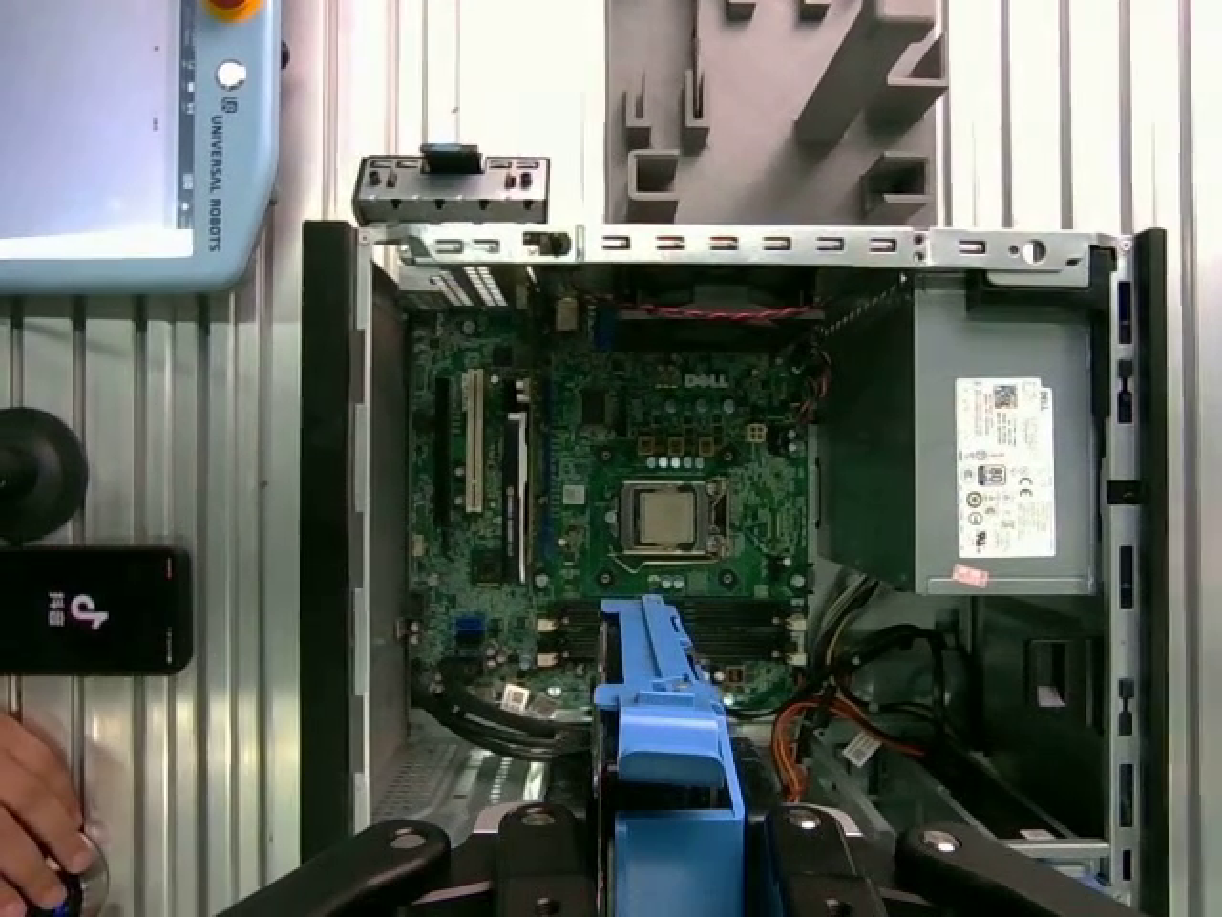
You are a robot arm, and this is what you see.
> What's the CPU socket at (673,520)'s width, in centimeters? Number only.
7
